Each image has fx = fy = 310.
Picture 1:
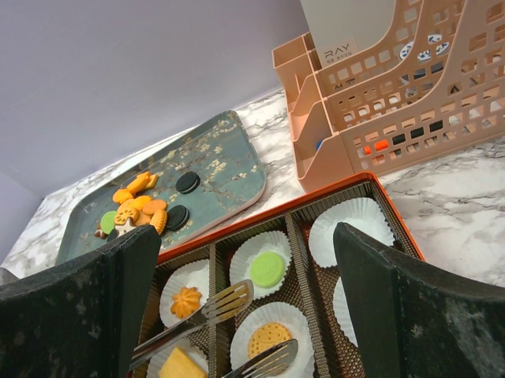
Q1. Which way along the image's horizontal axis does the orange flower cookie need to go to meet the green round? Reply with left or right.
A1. right

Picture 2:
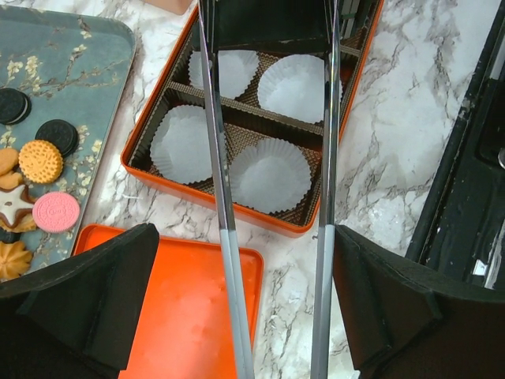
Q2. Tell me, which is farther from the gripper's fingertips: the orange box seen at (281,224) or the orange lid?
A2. orange lid

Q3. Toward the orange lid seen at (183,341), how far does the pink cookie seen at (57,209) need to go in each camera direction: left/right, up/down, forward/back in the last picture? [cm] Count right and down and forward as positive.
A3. +14.1, +13.3, -1.8

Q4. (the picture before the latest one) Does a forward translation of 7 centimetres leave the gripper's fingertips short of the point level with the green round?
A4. Yep

